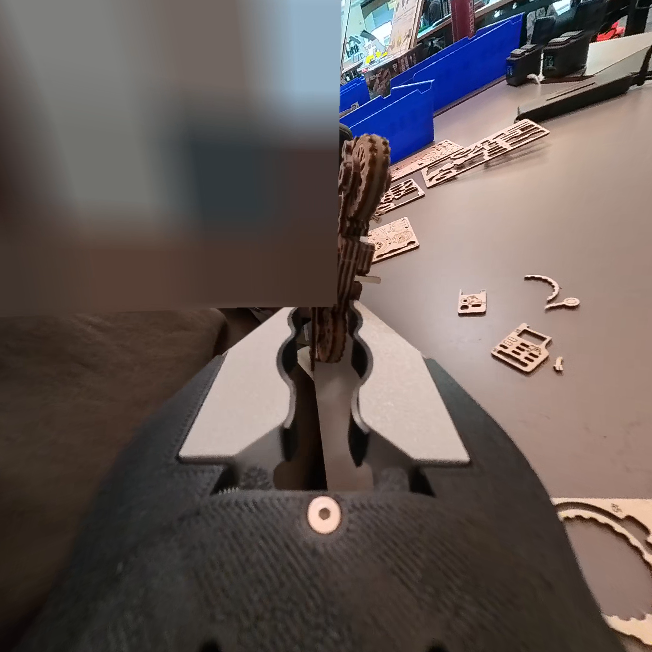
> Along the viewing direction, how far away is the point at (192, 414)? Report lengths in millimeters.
Maybe 73 millimeters.
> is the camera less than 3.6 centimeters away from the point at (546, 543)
No
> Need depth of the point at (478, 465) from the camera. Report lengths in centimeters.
Somewhere near 6.2 centimeters.
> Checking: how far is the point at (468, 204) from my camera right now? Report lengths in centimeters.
It's about 36.6 centimeters away.
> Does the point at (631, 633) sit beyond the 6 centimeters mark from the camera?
Yes
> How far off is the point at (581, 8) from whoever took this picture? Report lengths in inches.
About 20.4 inches from the camera.
